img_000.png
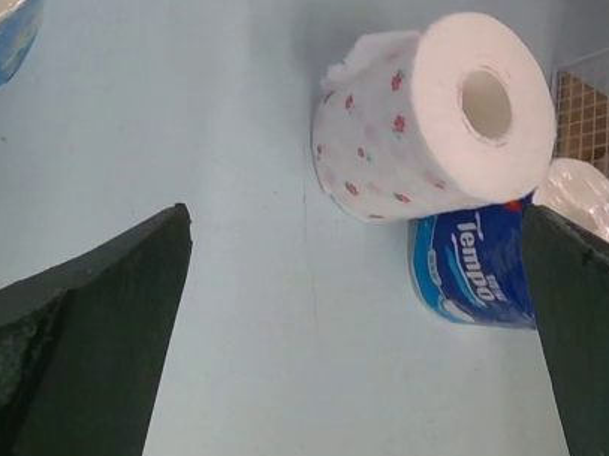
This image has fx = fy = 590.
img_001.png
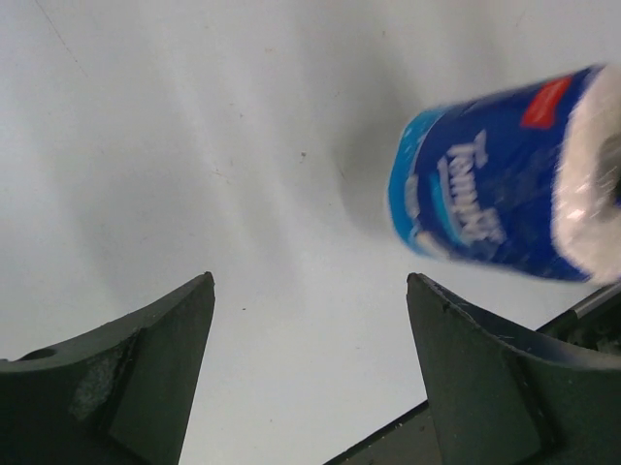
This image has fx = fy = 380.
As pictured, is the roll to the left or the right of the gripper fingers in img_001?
right
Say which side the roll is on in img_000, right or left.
right
